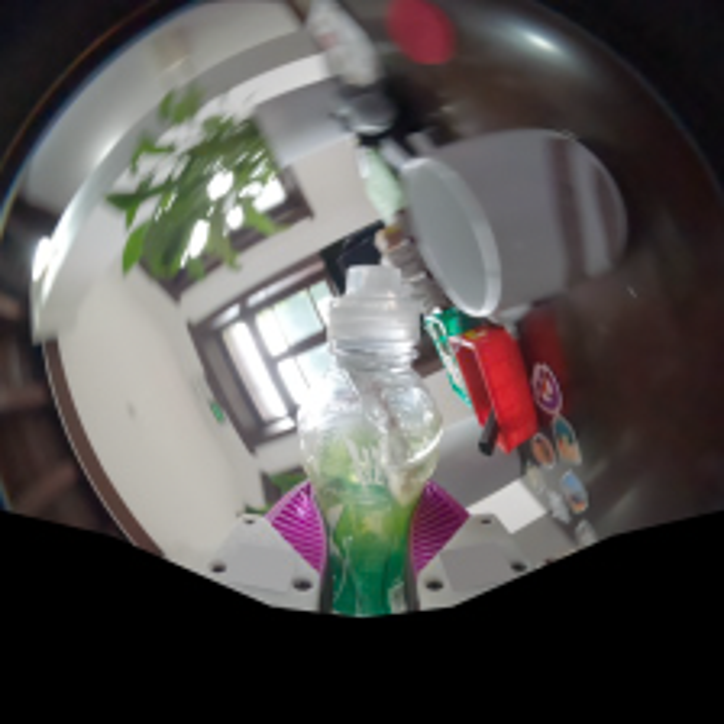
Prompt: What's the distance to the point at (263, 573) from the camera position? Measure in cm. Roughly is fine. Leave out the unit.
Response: 6

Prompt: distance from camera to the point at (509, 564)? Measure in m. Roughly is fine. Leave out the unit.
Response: 0.06

